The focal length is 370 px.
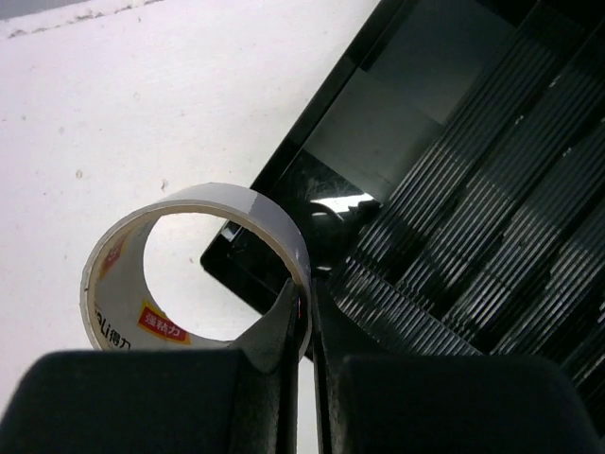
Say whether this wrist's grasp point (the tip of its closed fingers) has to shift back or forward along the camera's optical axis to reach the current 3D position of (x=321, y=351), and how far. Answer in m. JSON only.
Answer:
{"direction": "back", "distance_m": 0.067}

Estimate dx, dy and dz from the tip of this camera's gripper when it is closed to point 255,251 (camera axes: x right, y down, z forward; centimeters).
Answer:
(-4.4, -0.3, 16.2)

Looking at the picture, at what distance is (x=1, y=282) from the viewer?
1.227 ft

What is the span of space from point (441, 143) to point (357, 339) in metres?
0.247

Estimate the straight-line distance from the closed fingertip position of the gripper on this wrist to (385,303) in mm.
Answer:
164

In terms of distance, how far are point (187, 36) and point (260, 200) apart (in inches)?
9.90

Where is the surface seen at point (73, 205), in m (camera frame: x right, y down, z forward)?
(-0.230, -0.026, 0.357)

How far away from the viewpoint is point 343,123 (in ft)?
1.025

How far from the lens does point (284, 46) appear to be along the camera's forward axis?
0.317 metres

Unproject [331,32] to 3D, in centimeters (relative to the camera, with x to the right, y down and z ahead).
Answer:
(1.8, -16.8, 31.0)

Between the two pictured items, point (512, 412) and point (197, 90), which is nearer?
point (512, 412)

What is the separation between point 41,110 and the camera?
358 mm

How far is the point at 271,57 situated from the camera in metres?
0.319

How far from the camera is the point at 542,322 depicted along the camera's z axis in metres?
0.285

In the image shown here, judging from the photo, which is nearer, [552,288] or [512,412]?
[512,412]

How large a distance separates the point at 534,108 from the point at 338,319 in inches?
10.65

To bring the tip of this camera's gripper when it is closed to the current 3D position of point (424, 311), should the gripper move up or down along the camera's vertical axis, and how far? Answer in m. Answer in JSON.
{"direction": "down", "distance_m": 0.045}

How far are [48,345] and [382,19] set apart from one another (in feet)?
1.426

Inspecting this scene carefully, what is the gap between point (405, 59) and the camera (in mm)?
301

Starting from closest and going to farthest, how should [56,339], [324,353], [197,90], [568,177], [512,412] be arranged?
[512,412] < [324,353] < [568,177] < [197,90] < [56,339]

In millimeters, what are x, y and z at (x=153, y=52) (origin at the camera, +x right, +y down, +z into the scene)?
(-143, -165, 336)

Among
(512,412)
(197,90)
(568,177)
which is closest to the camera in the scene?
(512,412)

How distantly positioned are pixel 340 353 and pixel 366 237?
0.228 m

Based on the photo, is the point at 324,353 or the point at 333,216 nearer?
the point at 324,353

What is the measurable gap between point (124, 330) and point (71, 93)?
0.305m

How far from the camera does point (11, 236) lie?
1.212ft

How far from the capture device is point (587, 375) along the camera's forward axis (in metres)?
0.277
